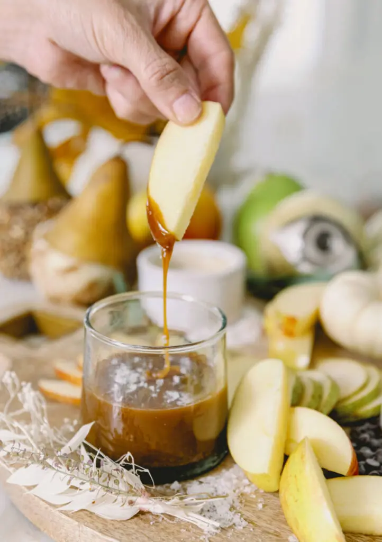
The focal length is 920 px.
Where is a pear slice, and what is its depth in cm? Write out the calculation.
Position in the image: (183, 167)
Endpoints: (163, 228), (207, 101)
Size in the image = sqrt((207 - 163)^2 + (228 - 101)^2) = 134 px
True size ≈ 6.7 cm
Depth = focal length * true size / size in the image = 920 * 6.7 / 134 = 46.0 cm
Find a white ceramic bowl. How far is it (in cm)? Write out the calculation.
Position in the image: (199, 273)
Endpoints: (137, 260), (244, 283)
Size in the image = sqrt((244 - 137)^2 + (283 - 260)^2) = 109 px
True size ≈ 7.3 cm
Depth = focal length * true size / size in the image = 920 * 7.3 / 109 = 61.6 cm
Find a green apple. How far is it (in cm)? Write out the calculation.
Position in the image: (260, 215)
Endpoints: (248, 268), (276, 173)
Size in the image = sqrt((276 - 248)^2 + (268 - 173)^2) = 99 px
True size ≈ 7.2 cm
Depth = focal length * true size / size in the image = 920 * 7.2 / 99 = 66.9 cm
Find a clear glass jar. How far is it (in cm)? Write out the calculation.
Position in the image: (153, 398)
Endpoints: (135, 292), (179, 479)
Size in the image = sqrt((179 - 135)^2 + (479 - 292)^2) = 192 px
True size ≈ 9.5 cm
Depth = focal length * true size / size in the image = 920 * 9.5 / 192 = 45.5 cm
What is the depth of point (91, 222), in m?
0.627
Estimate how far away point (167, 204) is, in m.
0.457
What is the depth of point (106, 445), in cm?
45.5
